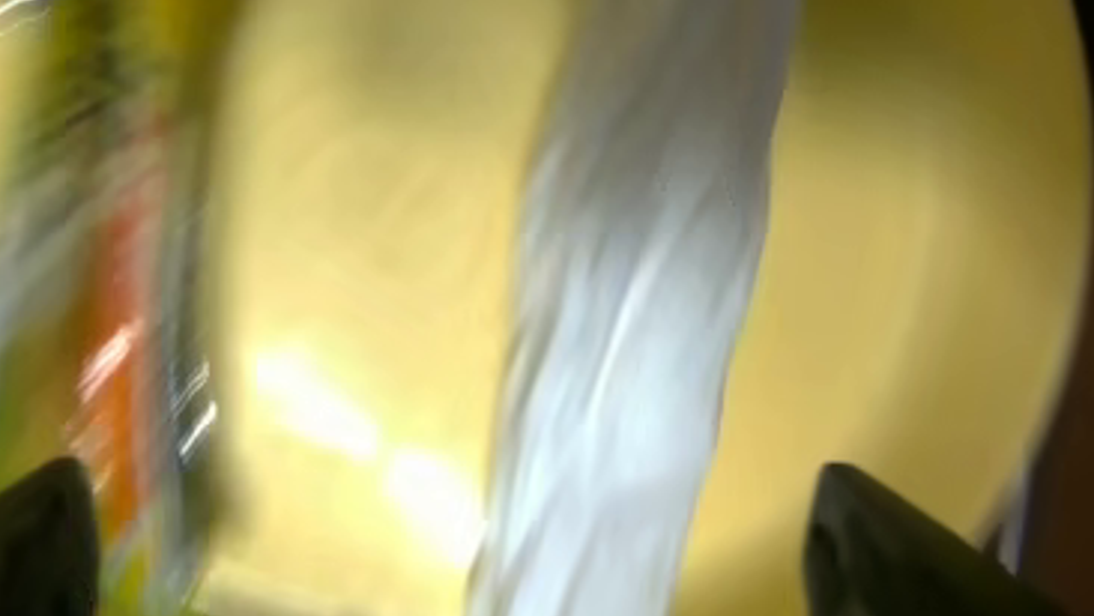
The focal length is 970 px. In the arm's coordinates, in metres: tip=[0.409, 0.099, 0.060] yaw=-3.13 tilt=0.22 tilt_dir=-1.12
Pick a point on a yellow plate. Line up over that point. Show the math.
Yellow plate: at (910, 321)
Going straight down, the gripper lands at: (478, 321)
Gap right in the image ≈ 0.065 m
Gap up in the image ≈ 0.003 m
Image right, in the arm's axes = (cos(yaw), sin(yaw)) = (cos(-3.13), sin(-3.13)) = (-1.000, -0.012)
Image up, in the arm's axes = (-sin(yaw), cos(yaw)) = (0.012, -1.000)
Move = gap right * image right + gap up * image up = 0.065 * (-1.000, -0.012) + 0.003 * (0.012, -1.000) = (-0.065, -0.004) m
Goal = tip + move = (0.409, 0.099) + (-0.065, -0.004) = (0.344, 0.095) m
Distance to move = sqrt((-0.065)^2 + (-0.004)^2) = 0.065 m
Lined up to begin with (within 0.02 m)? 0.065 >= 0.02, so no
